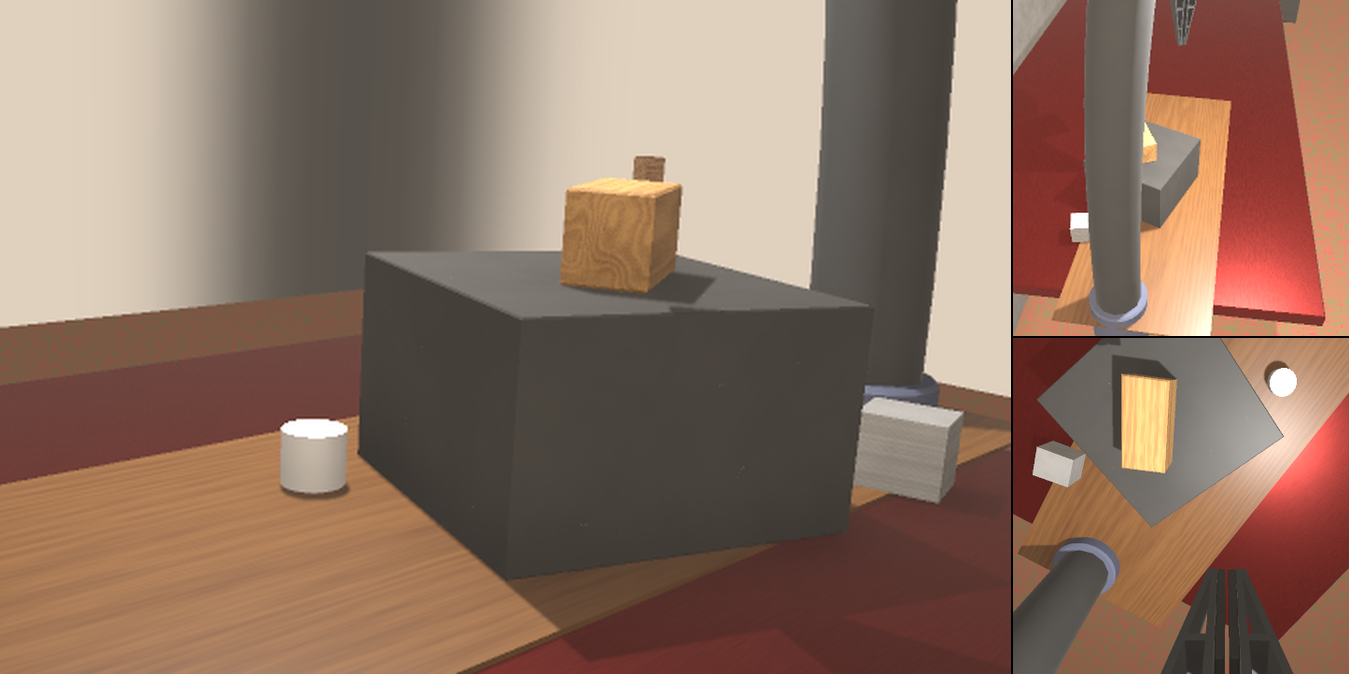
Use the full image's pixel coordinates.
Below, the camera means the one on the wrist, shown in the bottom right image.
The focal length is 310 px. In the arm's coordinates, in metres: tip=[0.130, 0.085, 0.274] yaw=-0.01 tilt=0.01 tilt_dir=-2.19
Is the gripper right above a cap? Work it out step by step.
Cap: at (1282, 382)
Where the gripper would land: (1227, 442)
Error right in the image ~ 0.059 m
Error up in the image ~ 0.051 m
Image right, in the arm's axes = (cos(yaw), sin(yaw)) = (cos(-0.01), sin(-0.01)) = (1.000, -0.010)
Image up, in the arm's axes = (-sin(yaw), cos(yaw)) = (0.010, 1.000)
Move = error right * image right + error up * image up = 0.059 * (1.000, -0.010) + 0.051 * (0.010, 1.000) = (0.060, 0.050) m
Goal = tip + move = (0.130, 0.085) + (0.060, 0.050) = (0.190, 0.135) m
Distance to move = sqrt(0.060**2 + 0.050**2) = 0.078 m
Lined up (within 0.02 m)? 0.078 >= 0.02, so no
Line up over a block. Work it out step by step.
Block: at (1148, 422)
Where the gripper would land: (1227, 442)
Error right in the image ~ -0.062 m
Error up in the image ~ 0.024 m
Image right, in the arm's axes = (cos(yaw), sin(yaw)) = (cos(-0.01), sin(-0.01)) = (1.000, -0.010)
Image up, in the arm's axes = (-sin(yaw), cos(yaw)) = (0.010, 1.000)
Move = error right * image right + error up * image up = -0.062 * (1.000, -0.010) + 0.024 * (0.010, 1.000) = (-0.062, 0.025) m
Goal = tip + move = (0.130, 0.085) + (-0.062, 0.025) = (0.068, 0.110) m
Distance to move = sqrt((-0.062)**2 + 0.025**2) = 0.067 m
Lined up to begin with (within 0.02 m)? 0.067 >= 0.02, so no
